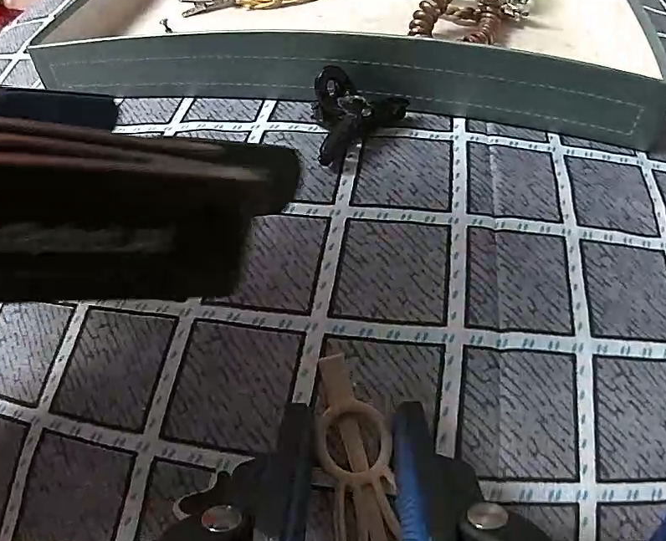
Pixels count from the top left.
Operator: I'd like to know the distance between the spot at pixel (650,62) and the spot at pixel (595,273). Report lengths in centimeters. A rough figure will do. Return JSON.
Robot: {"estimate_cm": 11}
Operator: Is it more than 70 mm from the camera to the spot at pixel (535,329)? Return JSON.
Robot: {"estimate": true}
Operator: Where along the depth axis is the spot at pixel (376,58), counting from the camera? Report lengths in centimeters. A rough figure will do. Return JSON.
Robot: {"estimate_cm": 18}
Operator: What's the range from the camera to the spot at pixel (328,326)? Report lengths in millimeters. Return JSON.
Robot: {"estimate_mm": 148}
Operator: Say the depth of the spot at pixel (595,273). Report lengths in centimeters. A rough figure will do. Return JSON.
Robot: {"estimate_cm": 15}
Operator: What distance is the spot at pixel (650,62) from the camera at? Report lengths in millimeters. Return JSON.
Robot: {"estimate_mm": 177}
